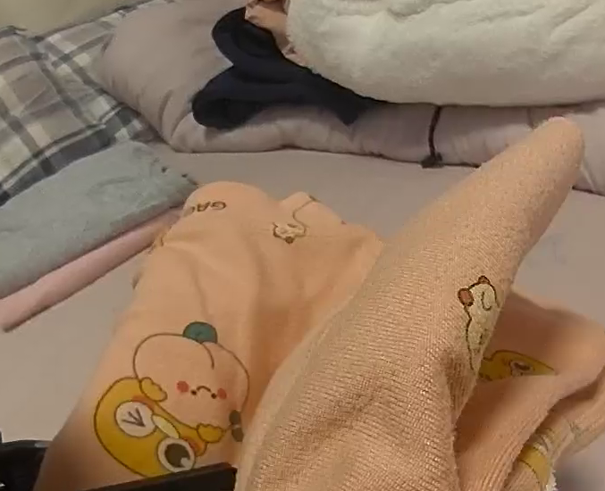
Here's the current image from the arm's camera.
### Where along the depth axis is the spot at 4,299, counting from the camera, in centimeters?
47.5

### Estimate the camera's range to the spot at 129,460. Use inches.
4.8

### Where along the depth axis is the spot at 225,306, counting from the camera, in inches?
6.1

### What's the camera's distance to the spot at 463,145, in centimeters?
52.8

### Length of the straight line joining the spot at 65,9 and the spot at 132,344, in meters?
1.110

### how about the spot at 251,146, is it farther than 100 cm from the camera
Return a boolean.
false

